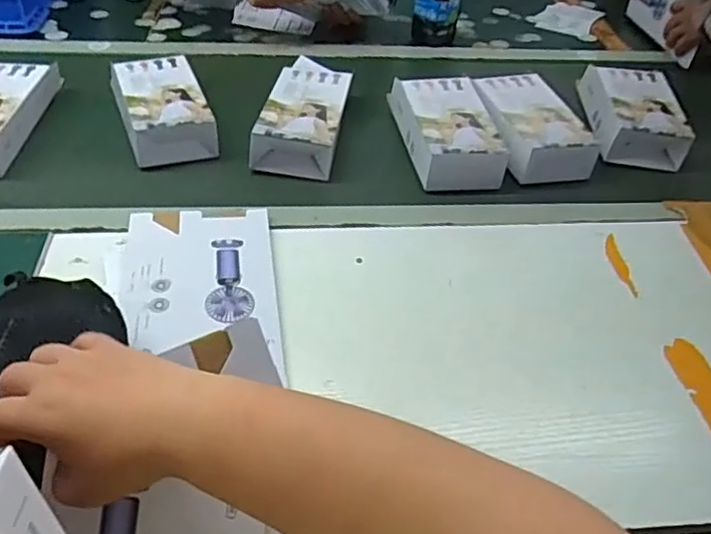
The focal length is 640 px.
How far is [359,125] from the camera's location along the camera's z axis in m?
0.853

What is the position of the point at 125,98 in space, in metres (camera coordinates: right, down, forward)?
(-0.283, -0.207, 0.780)

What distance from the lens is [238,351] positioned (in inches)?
17.68

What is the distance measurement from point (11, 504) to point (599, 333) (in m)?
0.507

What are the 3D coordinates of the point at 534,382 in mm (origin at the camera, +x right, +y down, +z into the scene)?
(158, 102, 560)

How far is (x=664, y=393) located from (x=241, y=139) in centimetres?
54.7

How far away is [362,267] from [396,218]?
0.088 meters

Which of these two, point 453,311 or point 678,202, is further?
point 678,202

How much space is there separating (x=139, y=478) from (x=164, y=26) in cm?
88.1

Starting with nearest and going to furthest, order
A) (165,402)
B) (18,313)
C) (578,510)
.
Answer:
(578,510), (165,402), (18,313)

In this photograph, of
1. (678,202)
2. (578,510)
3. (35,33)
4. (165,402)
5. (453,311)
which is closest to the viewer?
(578,510)

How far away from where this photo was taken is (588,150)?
746 millimetres

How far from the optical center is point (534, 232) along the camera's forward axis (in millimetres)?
694

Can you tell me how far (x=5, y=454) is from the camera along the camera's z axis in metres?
0.293

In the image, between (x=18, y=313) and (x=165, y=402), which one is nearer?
(x=165, y=402)

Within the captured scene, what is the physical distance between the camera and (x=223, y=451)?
1.086ft

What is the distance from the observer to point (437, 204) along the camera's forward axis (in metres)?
0.746

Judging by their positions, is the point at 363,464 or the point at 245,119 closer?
the point at 363,464

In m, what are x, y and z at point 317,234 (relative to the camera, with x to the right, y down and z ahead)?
(-0.040, -0.035, 0.679)

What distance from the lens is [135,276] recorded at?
61.0 centimetres

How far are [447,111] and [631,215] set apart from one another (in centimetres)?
24.8

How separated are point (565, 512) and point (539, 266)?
15.17 inches

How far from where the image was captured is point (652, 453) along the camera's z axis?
51.8cm
